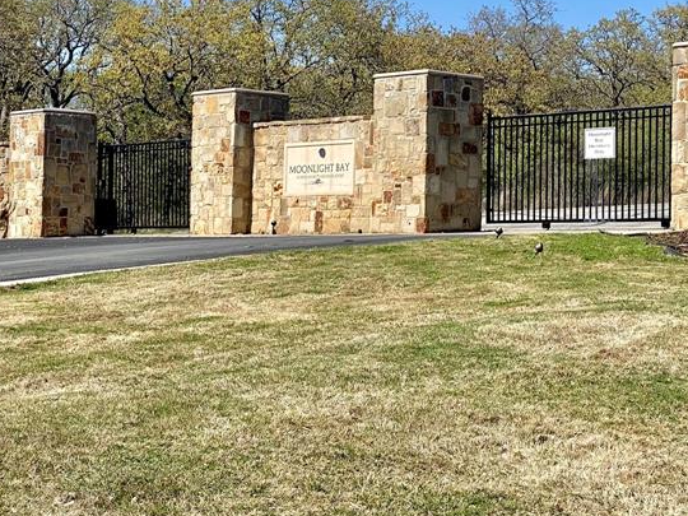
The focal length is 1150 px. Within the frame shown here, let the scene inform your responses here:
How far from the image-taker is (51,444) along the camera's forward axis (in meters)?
5.98

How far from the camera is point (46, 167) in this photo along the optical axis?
23877mm

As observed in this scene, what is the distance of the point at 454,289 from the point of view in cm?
1083

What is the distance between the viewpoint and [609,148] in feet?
61.8

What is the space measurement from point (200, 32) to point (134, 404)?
34.4 metres

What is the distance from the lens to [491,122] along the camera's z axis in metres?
20.6

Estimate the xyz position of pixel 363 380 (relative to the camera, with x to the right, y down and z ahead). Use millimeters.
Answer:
(119, 747, 7091)

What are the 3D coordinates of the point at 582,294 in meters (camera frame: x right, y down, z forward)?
(2.05, 0.31, 9.99)

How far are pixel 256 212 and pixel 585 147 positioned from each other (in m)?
6.14

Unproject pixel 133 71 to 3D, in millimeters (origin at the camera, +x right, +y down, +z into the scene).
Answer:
(-7481, -6597, 40352)

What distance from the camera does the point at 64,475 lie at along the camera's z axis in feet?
17.9

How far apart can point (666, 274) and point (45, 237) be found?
1562 centimetres

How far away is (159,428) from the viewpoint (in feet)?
20.4

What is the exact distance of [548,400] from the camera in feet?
21.4

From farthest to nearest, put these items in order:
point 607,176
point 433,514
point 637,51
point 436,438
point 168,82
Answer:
point 637,51, point 168,82, point 607,176, point 436,438, point 433,514

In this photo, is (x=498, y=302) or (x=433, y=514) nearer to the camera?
(x=433, y=514)

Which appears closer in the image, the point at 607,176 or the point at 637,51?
the point at 607,176

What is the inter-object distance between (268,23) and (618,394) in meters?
37.5

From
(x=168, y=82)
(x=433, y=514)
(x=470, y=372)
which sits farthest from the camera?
(x=168, y=82)

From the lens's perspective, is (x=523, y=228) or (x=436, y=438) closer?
(x=436, y=438)

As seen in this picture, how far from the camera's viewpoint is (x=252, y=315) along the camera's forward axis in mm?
9921

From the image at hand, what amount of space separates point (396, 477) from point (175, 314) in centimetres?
512

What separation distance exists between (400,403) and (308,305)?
150 inches
